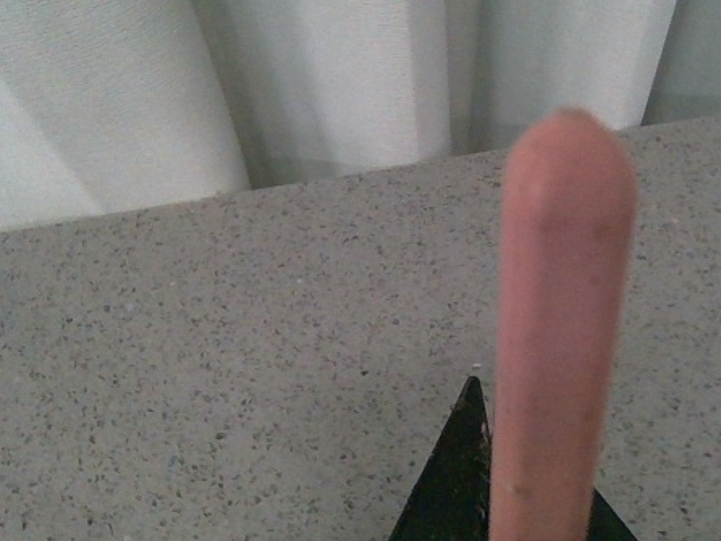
How much farther than the spot at pixel [338, 494] is the spot at pixel [185, 220] from the camera? Roughly is fine. Reply in plain English.
Depth difference is 84 mm.

What's the straight distance from the spot at pixel [185, 220] over to the spot at pixel [39, 54]? Roughly is fine. Reply in plain English.
My estimate is 99 mm.

Where along the depth axis is the spot at pixel [189, 359], counting from the camera? Roughly is fine. Reply in plain English.
Approximately 276 mm.

Does the camera see the spot at pixel [39, 54] from a shorter distance than the spot at pixel [201, 107]? Answer yes or no.
yes

What depth does the camera see the spot at pixel [164, 338] at? Roughly is fine. Reply in plain English.
That's 284 mm.

Camera-to-spot at pixel [668, 144] range? Roughly is fine. Reply in plain English.
It's roughly 314 mm from the lens.

